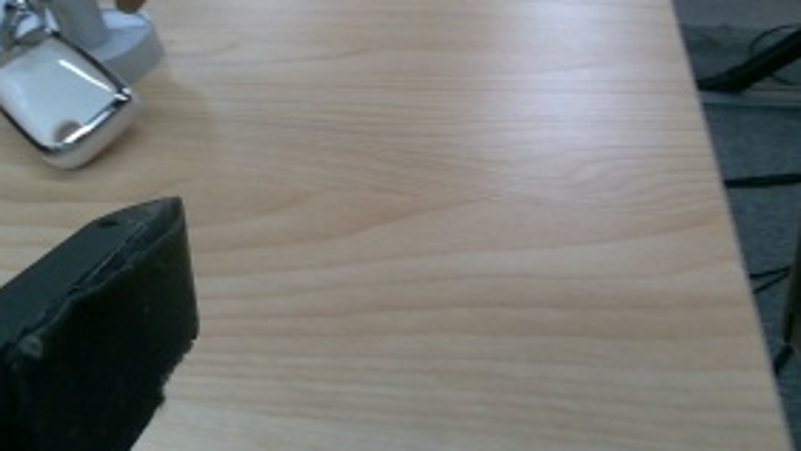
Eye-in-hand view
1. The small shiny tag at (72, 107) — how wide is it in reality?
a) 37 millimetres b) 20 millimetres
a)
2. what is distance of the small shiny tag at (72, 107) to the camera
a) 355 millimetres b) 160 millimetres c) 528 millimetres d) 238 millimetres
d)
